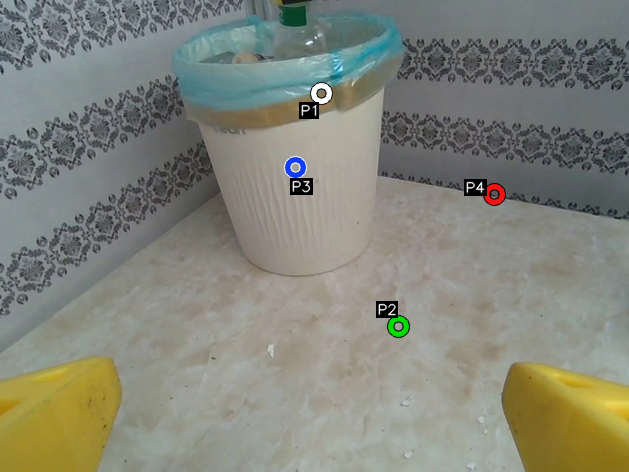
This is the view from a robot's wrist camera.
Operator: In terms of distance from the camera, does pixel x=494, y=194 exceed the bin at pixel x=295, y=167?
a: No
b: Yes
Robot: b
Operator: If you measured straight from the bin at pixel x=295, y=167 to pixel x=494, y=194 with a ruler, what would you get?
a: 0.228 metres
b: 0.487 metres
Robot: b
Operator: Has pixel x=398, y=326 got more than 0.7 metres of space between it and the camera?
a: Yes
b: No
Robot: b
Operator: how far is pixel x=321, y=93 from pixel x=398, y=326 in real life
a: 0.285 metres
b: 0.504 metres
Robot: a
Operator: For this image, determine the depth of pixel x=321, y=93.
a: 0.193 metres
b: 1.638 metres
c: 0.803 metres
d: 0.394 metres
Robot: d
